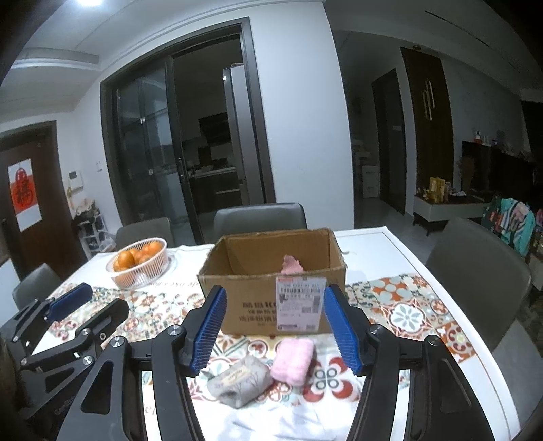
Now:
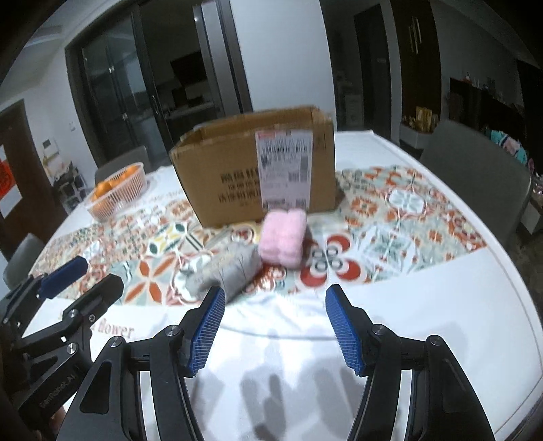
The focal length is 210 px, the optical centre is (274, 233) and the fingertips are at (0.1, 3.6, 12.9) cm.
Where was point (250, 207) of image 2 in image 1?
[266, 327]
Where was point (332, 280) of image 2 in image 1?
[328, 397]
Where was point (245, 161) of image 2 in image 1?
[265, 296]
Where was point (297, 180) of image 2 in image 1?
[309, 312]
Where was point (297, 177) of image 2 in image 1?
[309, 310]
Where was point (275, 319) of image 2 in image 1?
[279, 424]
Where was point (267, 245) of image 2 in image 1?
[278, 371]
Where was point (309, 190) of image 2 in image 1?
[319, 319]
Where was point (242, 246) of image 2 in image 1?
[257, 364]
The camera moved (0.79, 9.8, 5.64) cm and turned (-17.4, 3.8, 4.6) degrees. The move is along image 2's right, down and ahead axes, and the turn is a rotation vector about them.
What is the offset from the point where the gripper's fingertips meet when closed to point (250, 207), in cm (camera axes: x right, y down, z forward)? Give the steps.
Same point in image 1: (266, 327)
Lens distortion: too large to triangulate
Depth ≈ 32.5 cm
Right of the camera = (x - centre x) * depth / focal length = (250 - 274) * 32.5 / 210 = -3.7 cm
Down from the camera = (y - centre y) * depth / focal length = (207 - 233) * 32.5 / 210 = -4.0 cm
Offset = (right, down, depth) - fingertips = (-3.7, -4.0, 32.5) - (0.1, 3.6, 12.9) = (-3.8, -7.6, 19.6) cm
Would closing now pinch that exact spot? no
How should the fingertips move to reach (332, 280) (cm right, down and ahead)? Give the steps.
Same point in image 1: (328, 397)
Lens distortion: too large to triangulate
Depth ≈ 23.9 cm
Right of the camera ≈ 6.9 cm
Down from the camera ≈ 5.5 cm
Offset = (right, down, depth) - fingertips = (6.9, 5.5, 23.9) - (0.1, 3.6, 12.9) = (6.8, 1.9, 11.0) cm
Would closing now pinch that exact spot? no
